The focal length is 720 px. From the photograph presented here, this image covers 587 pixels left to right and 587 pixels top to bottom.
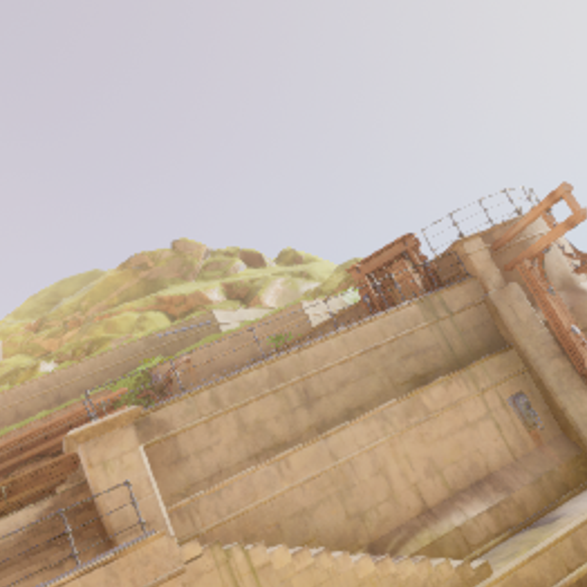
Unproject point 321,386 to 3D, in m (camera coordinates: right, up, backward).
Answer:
(0.70, -2.17, -17.96)

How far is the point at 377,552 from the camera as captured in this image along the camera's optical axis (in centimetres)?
1658

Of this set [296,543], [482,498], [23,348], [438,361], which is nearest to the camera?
[296,543]

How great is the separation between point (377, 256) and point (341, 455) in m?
6.73

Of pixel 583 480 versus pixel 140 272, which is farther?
pixel 140 272

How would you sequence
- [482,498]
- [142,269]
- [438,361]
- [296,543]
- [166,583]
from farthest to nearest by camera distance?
1. [142,269]
2. [438,361]
3. [482,498]
4. [296,543]
5. [166,583]

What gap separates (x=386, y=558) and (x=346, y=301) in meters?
14.0

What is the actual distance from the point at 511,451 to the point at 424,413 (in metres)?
2.43

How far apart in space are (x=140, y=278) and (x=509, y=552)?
27091 millimetres

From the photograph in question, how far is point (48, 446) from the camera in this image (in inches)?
928

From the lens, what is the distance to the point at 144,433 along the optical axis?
16.5m

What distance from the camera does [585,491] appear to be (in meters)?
17.9

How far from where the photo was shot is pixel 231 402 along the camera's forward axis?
56.5ft

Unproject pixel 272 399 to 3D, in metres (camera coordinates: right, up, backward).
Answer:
(-0.49, -2.42, -17.51)

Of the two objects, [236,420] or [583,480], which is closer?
[236,420]

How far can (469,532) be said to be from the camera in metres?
17.0

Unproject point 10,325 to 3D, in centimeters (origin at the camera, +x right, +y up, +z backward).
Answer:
(-1496, -152, -3872)

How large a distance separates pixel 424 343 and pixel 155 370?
984 cm

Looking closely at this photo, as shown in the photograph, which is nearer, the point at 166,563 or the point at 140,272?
the point at 166,563

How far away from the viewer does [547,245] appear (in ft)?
62.3

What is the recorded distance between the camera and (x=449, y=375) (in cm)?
1874

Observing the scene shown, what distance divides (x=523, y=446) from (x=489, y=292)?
4.08 m

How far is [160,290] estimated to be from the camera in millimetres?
38003
